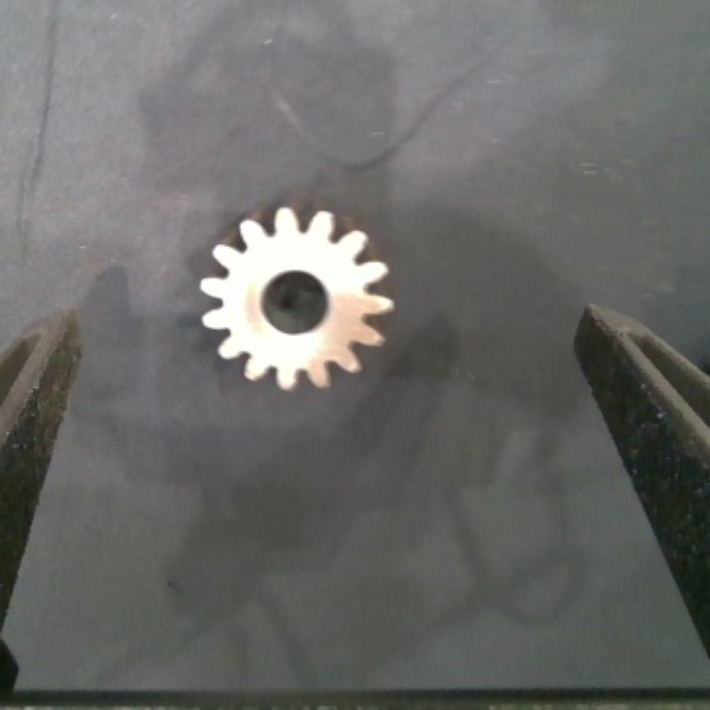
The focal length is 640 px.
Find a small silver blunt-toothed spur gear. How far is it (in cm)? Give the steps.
Location: (296, 298)
Edges: (291, 211), (301, 371)
Apparent size = √((301 − 291)² + (371 − 211)²) = 160 px
Actual size ≈ 3.5 cm
Distance = focal length × actual size ÷ apparent size = 640 × 3.5 ÷ 160 = 14.0 cm
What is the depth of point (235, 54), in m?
0.144
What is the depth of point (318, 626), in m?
0.201
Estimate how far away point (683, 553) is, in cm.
9.1
